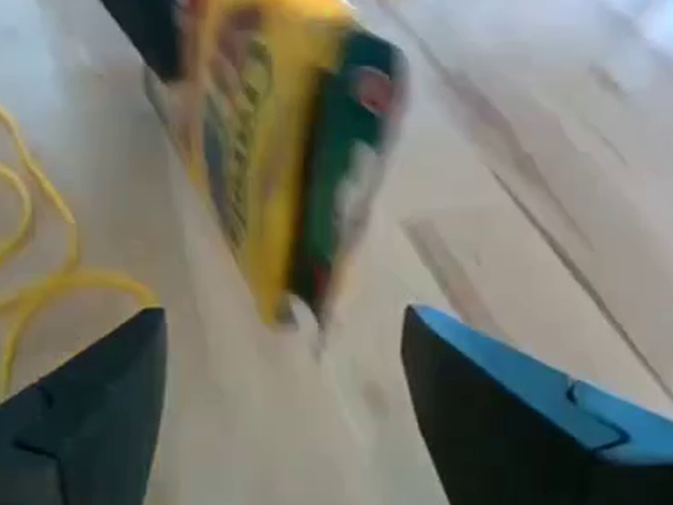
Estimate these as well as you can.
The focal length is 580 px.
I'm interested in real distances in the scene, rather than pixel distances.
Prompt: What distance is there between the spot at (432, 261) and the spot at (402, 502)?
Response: 7.1 cm or so.

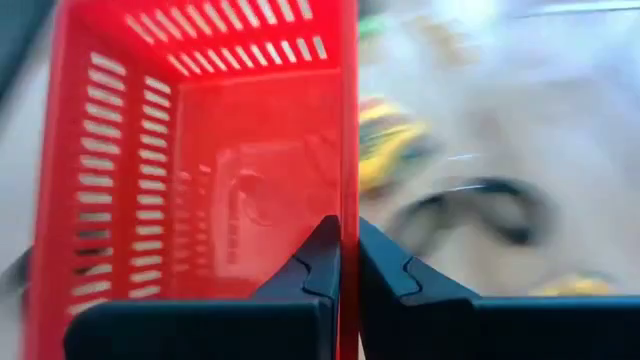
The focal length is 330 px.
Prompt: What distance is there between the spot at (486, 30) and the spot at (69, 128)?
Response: 38.8 cm or so.

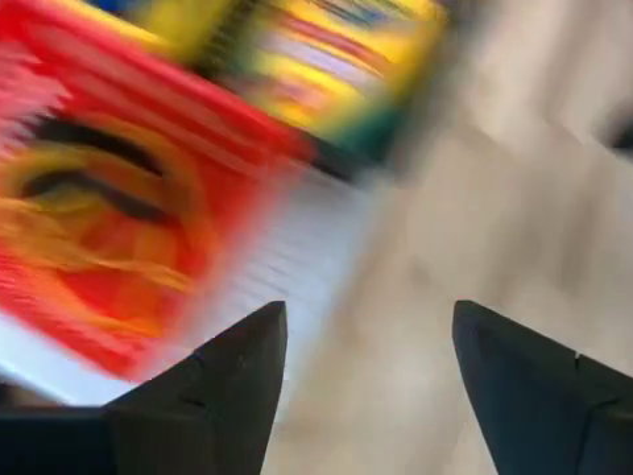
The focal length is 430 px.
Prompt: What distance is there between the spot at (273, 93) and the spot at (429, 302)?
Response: 22.1 cm or so.

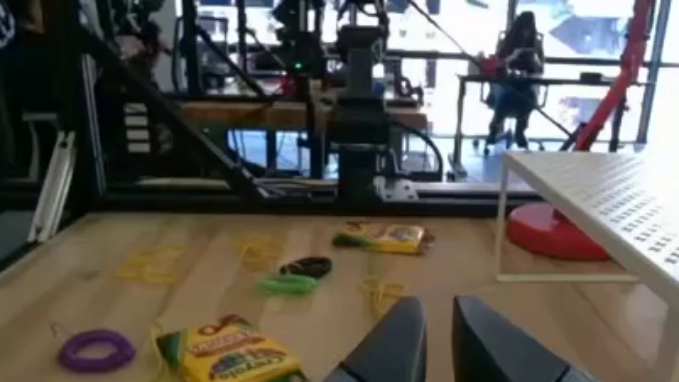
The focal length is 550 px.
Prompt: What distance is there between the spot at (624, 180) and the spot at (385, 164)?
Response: 41.6 cm or so.

